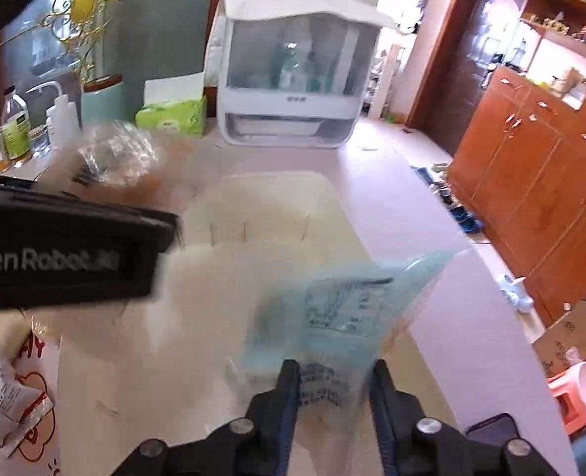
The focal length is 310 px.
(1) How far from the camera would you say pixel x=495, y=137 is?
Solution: ~1557 millimeters
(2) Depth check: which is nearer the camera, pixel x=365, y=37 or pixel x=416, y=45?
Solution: pixel x=365, y=37
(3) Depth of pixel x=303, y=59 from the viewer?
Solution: ~445 millimeters
